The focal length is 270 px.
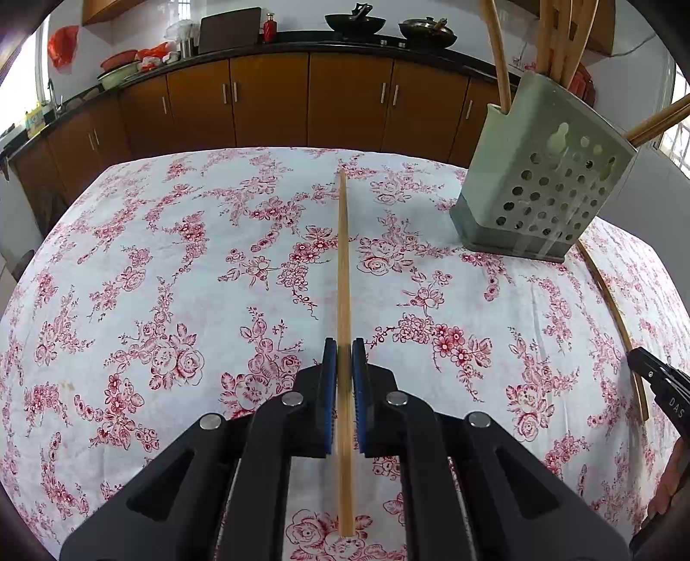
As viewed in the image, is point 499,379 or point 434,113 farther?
point 434,113

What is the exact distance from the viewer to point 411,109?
106.5cm

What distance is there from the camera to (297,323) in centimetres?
14.0

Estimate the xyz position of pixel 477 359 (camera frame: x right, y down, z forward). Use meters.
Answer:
(0.075, 0.045, 0.133)

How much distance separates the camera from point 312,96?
1.025 metres

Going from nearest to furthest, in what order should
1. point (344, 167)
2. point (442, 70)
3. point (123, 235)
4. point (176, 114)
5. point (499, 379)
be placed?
point (499, 379), point (123, 235), point (344, 167), point (442, 70), point (176, 114)

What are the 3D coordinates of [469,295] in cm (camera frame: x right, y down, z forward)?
(8.3, 1.0, 16.2)

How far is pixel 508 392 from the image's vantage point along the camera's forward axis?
0.120 meters

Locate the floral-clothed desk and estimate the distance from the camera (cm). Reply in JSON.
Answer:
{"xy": [172, 281], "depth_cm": 14.8}

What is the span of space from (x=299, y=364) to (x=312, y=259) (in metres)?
0.071

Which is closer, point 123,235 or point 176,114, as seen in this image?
point 123,235

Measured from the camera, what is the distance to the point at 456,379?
0.125 m

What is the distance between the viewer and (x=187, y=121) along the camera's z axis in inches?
41.08

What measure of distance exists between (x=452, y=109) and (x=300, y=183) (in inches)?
49.27

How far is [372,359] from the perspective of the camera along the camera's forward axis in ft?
0.428

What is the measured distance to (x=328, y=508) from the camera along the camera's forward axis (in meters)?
0.082

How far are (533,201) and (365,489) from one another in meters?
0.207
